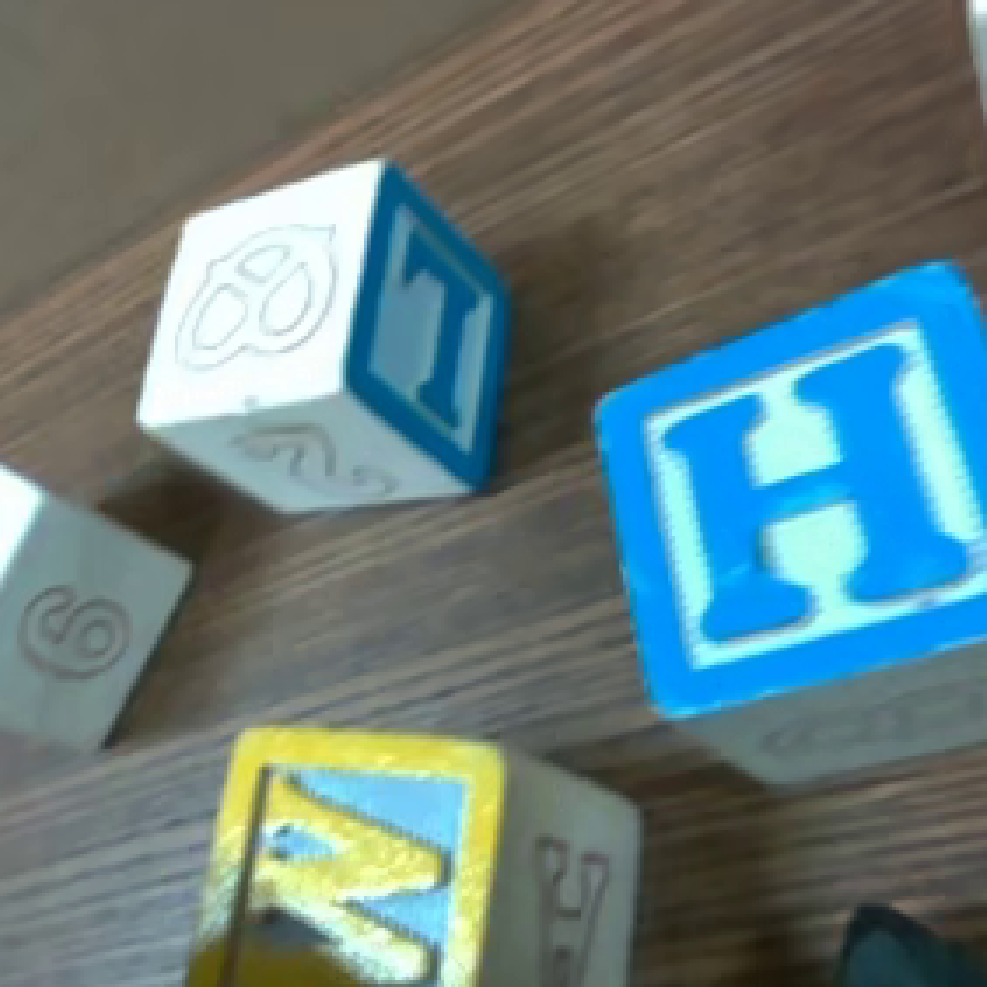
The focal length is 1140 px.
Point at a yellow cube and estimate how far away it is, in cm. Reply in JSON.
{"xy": [411, 950], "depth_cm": 9.6}
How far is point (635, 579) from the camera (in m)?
0.097
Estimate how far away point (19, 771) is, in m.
0.181
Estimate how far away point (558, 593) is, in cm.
13.8
